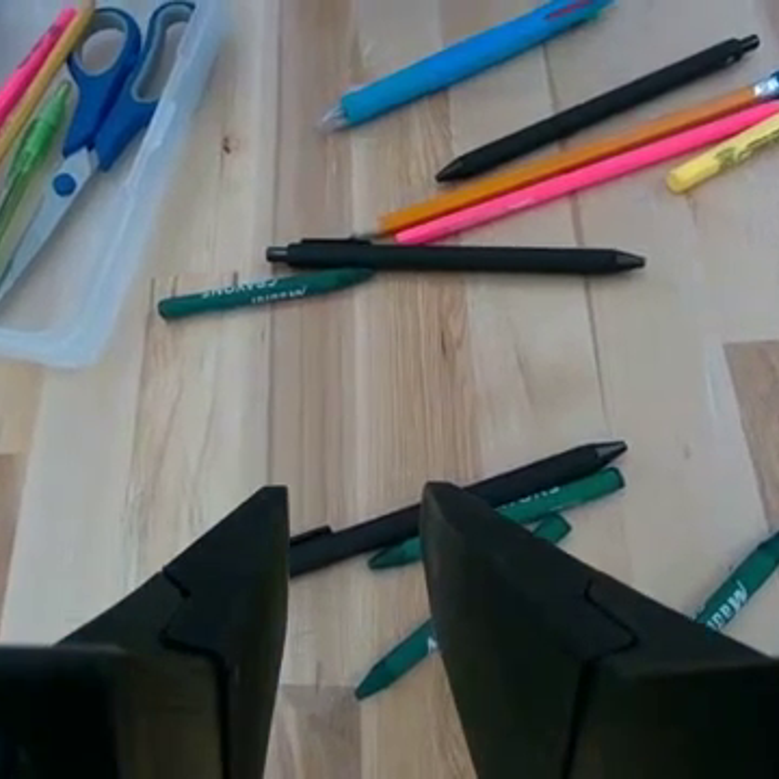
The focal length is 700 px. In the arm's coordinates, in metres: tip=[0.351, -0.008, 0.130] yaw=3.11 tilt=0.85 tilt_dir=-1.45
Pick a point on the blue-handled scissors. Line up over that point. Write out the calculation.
Blue-handled scissors: at (120, 89)
Where the gripper would land: (396, 645)
Gap right in the picture ≈ -0.114 m
Gap up in the picture ≈ 0.253 m
Picture right, in the arm's axes = (cos(yaw), sin(yaw)) = (cos(3.11), sin(3.11)) = (-1.000, 0.032)
Picture up, in the arm's axes = (-sin(yaw), cos(yaw)) = (-0.032, -1.000)
Move = gap right × picture right + gap up × picture up = -0.114 × (-1.000, 0.032) + 0.253 × (-0.032, -1.000) = (0.106, -0.257) m
Target = tip + move = (0.351, -0.008) + (0.106, -0.257) = (0.457, -0.265) m
Length of the move = √(0.106² + (-0.257)²) = 0.278 m
Already lined up (within 0.02 m)? 0.278 ≥ 0.02, so no
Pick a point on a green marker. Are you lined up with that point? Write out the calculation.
Green marker: at (565, 496)
Where the gripper would land: (396, 645)
Gap right in the picture ≈ 0.059 m
Gap up in the picture ≈ 0.045 m
Picture right, in the arm's axes = (cos(yaw), sin(yaw)) = (cos(3.11), sin(3.11)) = (-1.000, 0.032)
Picture up, in the arm's axes = (-sin(yaw), cos(yaw)) = (-0.032, -1.000)
Move = gap right × picture right + gap up × picture up = 0.059 × (-1.000, 0.032) + 0.045 × (-0.032, -1.000) = (-0.060, -0.043) m
Target = tip + move = (0.351, -0.008) + (-0.060, -0.043) = (0.291, -0.051) m
Length of the move = √((-0.060)² + (-0.043)²) = 0.074 m
Lined up (within 0.02 m)? 0.074 ≥ 0.02, so no
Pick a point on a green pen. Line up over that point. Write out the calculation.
Green pen: at (754, 572)
Where the gripper would land: (396, 645)
Gap right in the picture ≈ 0.110 m
Gap up in the picture ≈ 0.018 m
Picture right, in the arm's axes = (cos(yaw), sin(yaw)) = (cos(3.11), sin(3.11)) = (-1.000, 0.032)
Picture up, in the arm's axes = (-sin(yaw), cos(yaw)) = (-0.032, -1.000)
Move = gap right × picture right + gap up × picture up = 0.110 × (-1.000, 0.032) + 0.018 × (-0.032, -1.000) = (-0.111, -0.014) m
Target = tip + move = (0.351, -0.008) + (-0.111, -0.014) = (0.240, -0.022) m
Length of the move = √((-0.111)² + (-0.014)²) = 0.112 m
Already lined up (within 0.02 m)? 0.112 ≥ 0.02, so no
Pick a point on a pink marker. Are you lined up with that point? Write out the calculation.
Pink marker: at (730, 126)
Where the gripper would land: (396, 645)
Gap right in the picture ≈ 0.145 m
Gap up in the picture ≈ 0.191 m
Picture right, in the arm's axes = (cos(yaw), sin(yaw)) = (cos(3.11), sin(3.11)) = (-1.000, 0.032)
Picture up, in the arm's axes = (-sin(yaw), cos(yaw)) = (-0.032, -1.000)
Move = gap right × picture right + gap up × picture up = 0.145 × (-1.000, 0.032) + 0.191 × (-0.032, -1.000) = (-0.151, -0.186) m
Target = tip + move = (0.351, -0.008) + (-0.151, -0.186) = (0.200, -0.194) m
Length of the move = √((-0.151)² + (-0.186)²) = 0.240 m
Lined up (within 0.02 m)? 0.240 ≥ 0.02, so no
